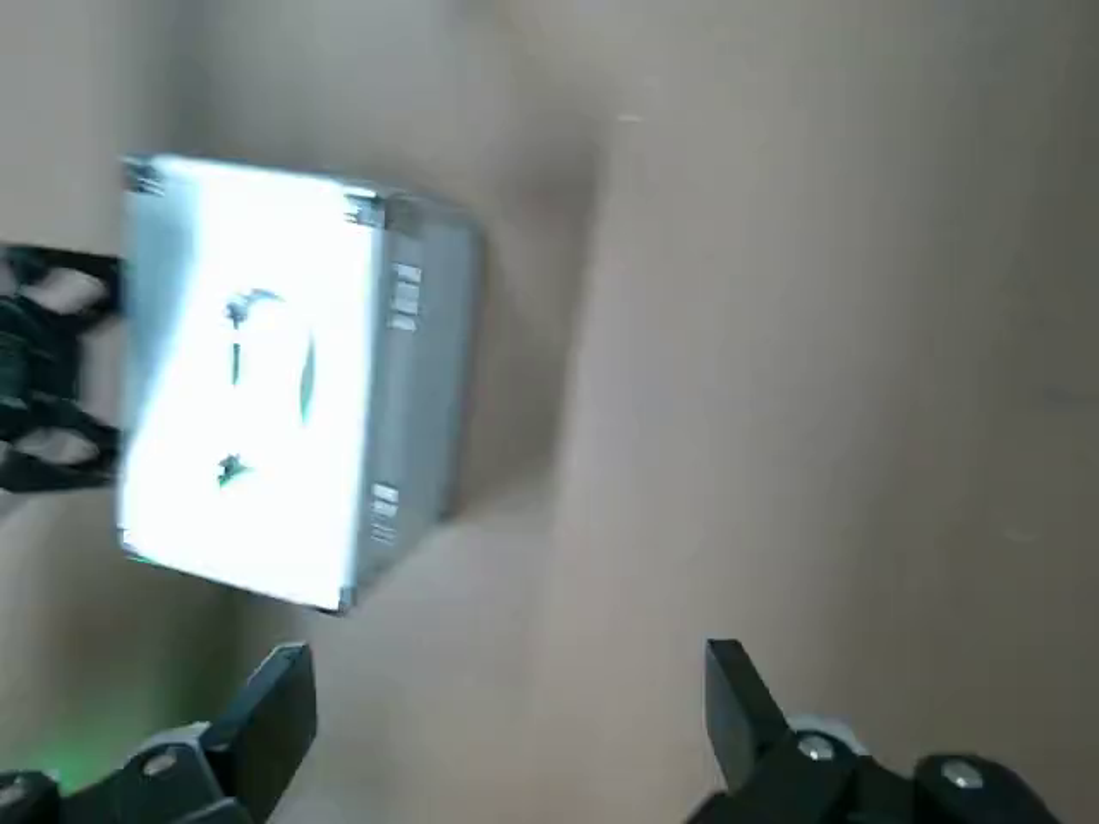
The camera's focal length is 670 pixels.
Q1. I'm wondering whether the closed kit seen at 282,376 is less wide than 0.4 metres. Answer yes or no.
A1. Yes.

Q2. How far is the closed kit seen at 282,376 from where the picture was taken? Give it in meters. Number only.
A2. 0.368

